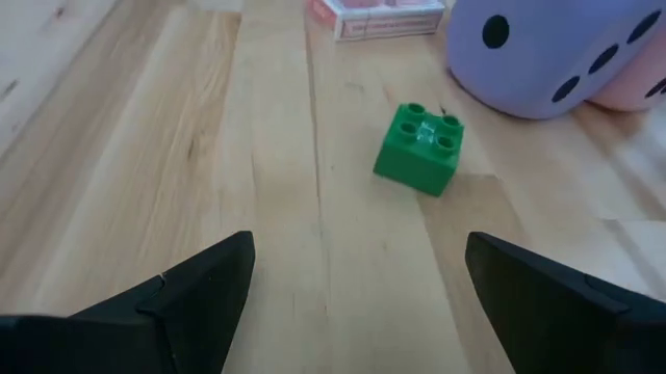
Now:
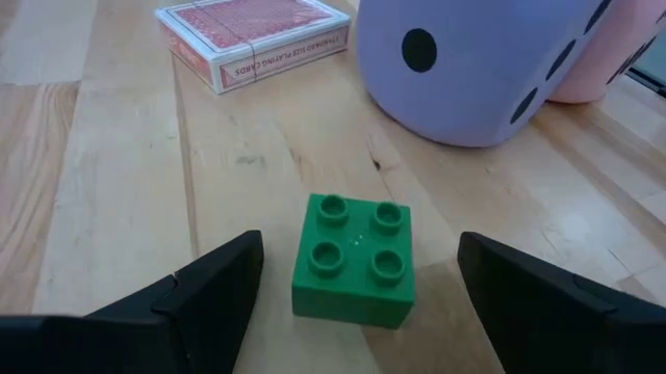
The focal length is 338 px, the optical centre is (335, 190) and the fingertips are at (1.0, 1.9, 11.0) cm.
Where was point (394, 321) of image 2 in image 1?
[438, 188]
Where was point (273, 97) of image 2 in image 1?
[375, 53]
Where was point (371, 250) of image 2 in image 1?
[436, 136]
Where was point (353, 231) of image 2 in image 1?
[426, 125]
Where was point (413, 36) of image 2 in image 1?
[492, 21]
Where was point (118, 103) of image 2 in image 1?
[267, 31]
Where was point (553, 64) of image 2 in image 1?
[595, 61]
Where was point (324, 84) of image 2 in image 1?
[413, 55]
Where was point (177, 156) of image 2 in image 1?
[305, 74]
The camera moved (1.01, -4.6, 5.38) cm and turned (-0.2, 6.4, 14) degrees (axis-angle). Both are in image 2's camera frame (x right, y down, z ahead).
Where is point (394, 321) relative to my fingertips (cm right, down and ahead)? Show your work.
Match in image 1: (438, 188)
Lens distortion: small
Without the rotation = (438, 188) rotated by (0.2, -6.4, -14) degrees = (395, 167)
Parallax in y = 167 - 321 = -154 px
Pixels from centre = 167 - 190 = -23 px
Depth = (focal length · move down - pixels from centre · move ahead) / parallax = (338 · (-4.6) - (-23) · 5.38) / (-154) = (-1554.8 - (-123.74)) / (-154) = -1431.06 / (-154) = 9.3 cm
Right of the camera = (x - centre x) · depth / focal length = (394 - 335) · 9.3 / 338 = 1.6 cm
Down from the camera = (y - centre y) · depth / focal length = (321 - 190) · 9.3 / 338 = 3.6 cm
From the fingertips = (right, down, depth) - fingertips = (1.6, 3.6, 9.3) - (1.0, 1.9, 11.0) = (0.6, 1.7, -1.7) cm
Would closing now pinch that exact spot? maybe
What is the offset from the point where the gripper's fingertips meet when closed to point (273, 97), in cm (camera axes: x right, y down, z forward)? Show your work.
Match in image 1: (375, 53)
Lens distortion: small
Without the rotation = (375, 53) rotated by (0.2, -6.4, -14) degrees = (303, 51)
Parallax in y = 51 - 97 = -46 px
Pixels from centre = 51 - 190 = -139 px
Depth = (focal length · move down - pixels from centre · move ahead) / parallax = (338 · (-4.6) - (-139) · 5.38) / (-46) = (-1554.8 - (-747.82)) / (-46) = -806.98 / (-46) = 17.5 cm
Right of the camera = (x - centre x) · depth / focal length = (273 - 335) · 17.5 / 338 = -3.2 cm
Down from the camera = (y - centre y) · depth / focal length = (97 - 190) · 17.5 / 338 = -4.8 cm
From the fingertips = (right, down, depth) - fingertips = (-3.2, -4.8, 17.5) - (1.0, 1.9, 11.0) = (-4.2, -6.7, 6.5) cm
Would closing now pinch that exact spot? no
